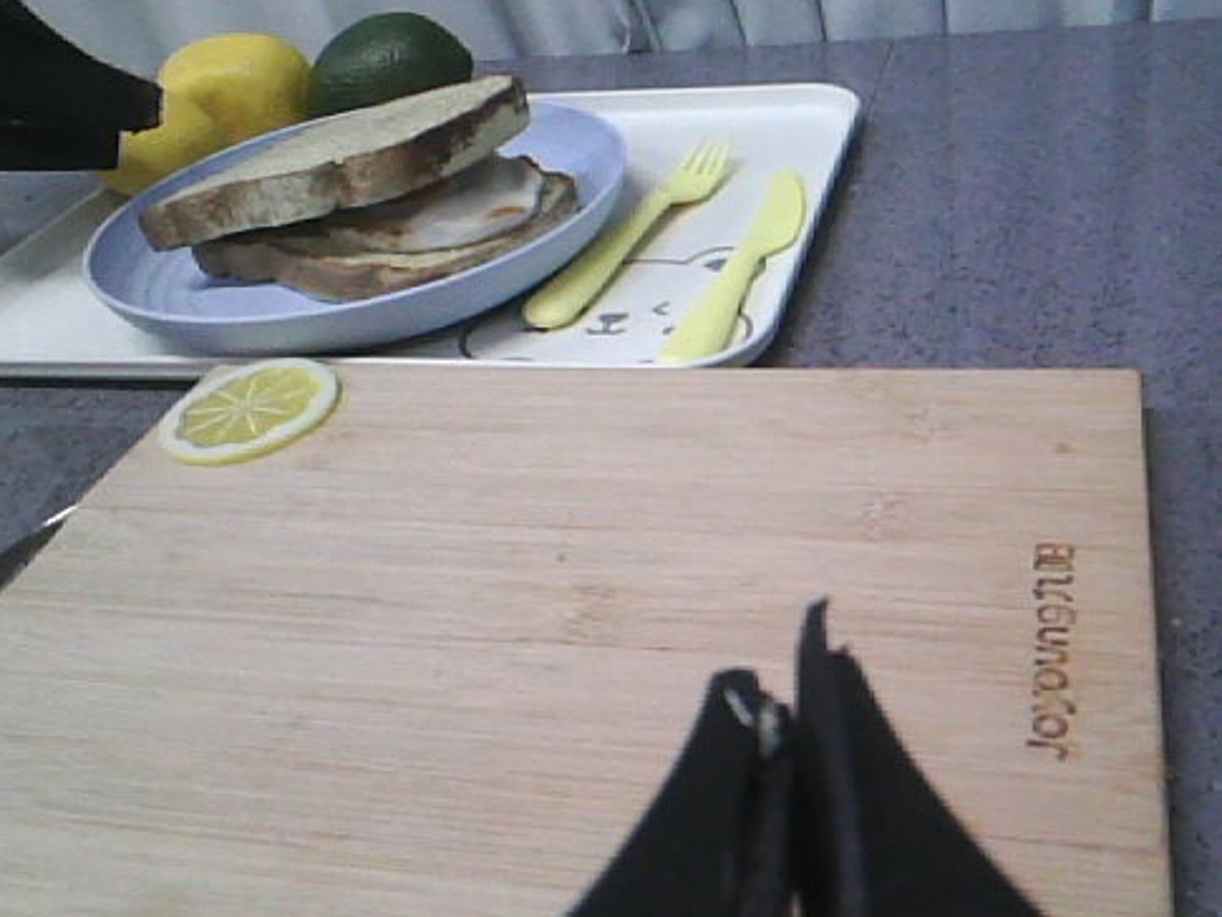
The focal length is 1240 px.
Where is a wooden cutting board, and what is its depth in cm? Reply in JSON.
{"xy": [328, 706], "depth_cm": 31.0}
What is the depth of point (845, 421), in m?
0.38
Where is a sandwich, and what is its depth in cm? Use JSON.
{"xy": [384, 197], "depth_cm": 46.5}
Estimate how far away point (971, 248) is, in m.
0.50
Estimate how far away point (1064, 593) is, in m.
0.31
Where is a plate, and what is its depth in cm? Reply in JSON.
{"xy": [159, 290], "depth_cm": 52.3}
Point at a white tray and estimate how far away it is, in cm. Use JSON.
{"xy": [36, 323], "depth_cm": 54.3}
